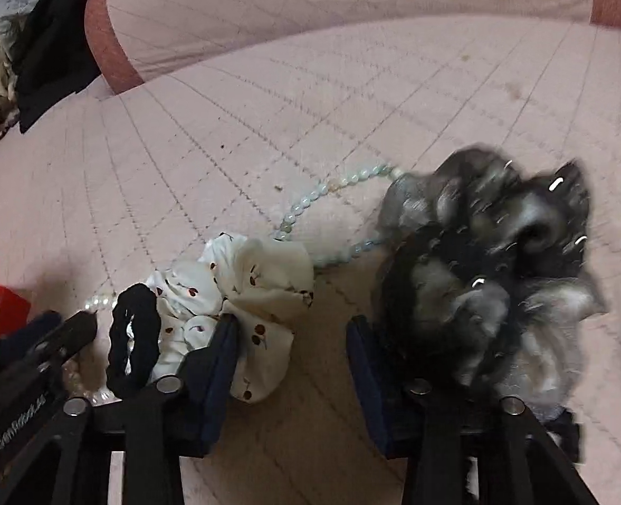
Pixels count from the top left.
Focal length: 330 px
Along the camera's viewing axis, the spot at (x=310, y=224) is 6 in out.
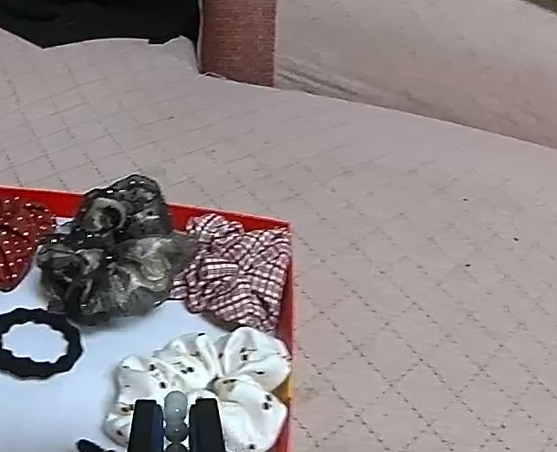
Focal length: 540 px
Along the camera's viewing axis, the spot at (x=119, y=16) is 26 in out.
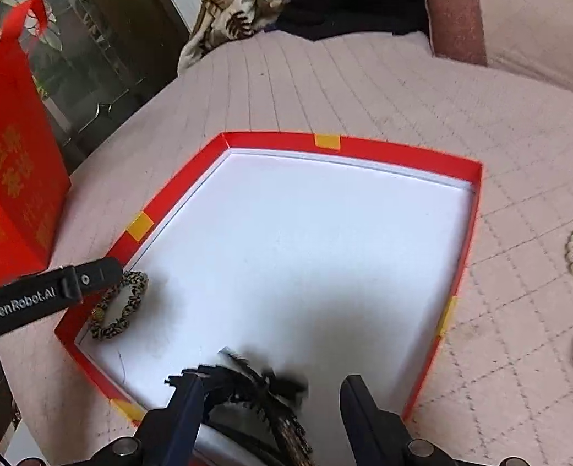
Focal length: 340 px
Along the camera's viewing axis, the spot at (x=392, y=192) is 10 in out.
